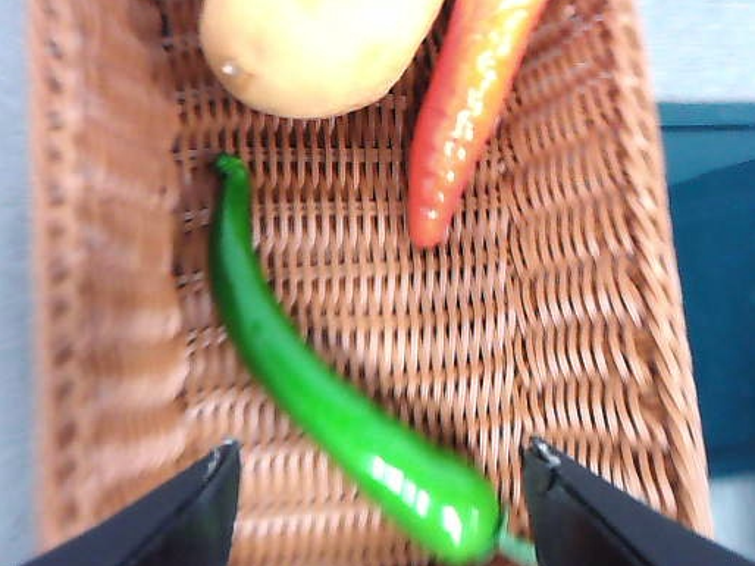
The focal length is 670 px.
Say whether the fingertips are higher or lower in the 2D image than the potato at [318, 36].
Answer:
lower
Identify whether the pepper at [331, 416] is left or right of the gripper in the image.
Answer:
left
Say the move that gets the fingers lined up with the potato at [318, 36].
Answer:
left 2.0 cm / up 8.3 cm
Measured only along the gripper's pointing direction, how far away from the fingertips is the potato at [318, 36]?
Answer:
about 10.6 cm
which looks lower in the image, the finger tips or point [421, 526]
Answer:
point [421, 526]
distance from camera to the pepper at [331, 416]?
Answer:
about 21.6 cm
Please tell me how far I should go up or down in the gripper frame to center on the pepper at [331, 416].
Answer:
down 3.1 cm
